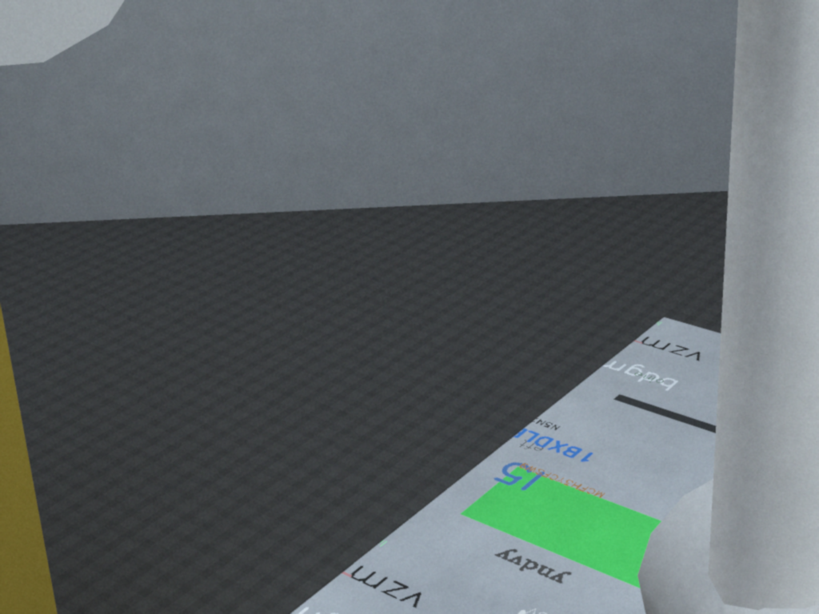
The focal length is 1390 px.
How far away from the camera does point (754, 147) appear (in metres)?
0.377

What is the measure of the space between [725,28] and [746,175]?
2843 millimetres

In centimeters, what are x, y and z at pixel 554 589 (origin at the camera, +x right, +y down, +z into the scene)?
(7.9, 15.4, 75.5)

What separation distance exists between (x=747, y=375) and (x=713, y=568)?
3.24 inches

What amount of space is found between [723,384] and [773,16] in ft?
0.391

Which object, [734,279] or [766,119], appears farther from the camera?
[734,279]

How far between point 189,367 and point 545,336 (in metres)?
0.679

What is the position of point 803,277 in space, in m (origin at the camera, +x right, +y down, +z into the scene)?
(0.108, -0.008, 0.380)

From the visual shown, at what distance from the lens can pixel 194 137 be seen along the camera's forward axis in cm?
315.2

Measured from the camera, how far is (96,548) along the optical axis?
2.095 m

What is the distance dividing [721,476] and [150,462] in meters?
1.951

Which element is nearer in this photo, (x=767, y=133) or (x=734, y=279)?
(x=767, y=133)

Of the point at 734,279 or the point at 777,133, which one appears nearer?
the point at 777,133

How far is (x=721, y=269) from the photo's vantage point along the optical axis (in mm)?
2894

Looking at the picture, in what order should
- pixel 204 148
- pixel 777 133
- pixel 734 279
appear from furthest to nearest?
1. pixel 204 148
2. pixel 734 279
3. pixel 777 133

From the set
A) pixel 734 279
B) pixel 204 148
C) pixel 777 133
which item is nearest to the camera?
pixel 777 133

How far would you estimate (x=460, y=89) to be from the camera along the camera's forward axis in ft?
10.273

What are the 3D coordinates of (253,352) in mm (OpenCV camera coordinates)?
(-296, 86, 2635)

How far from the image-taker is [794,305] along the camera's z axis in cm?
38.5

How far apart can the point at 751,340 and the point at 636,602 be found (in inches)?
14.72

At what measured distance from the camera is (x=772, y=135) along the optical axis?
0.370 metres

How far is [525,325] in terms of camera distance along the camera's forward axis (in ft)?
8.849

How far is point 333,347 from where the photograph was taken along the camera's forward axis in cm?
264.2
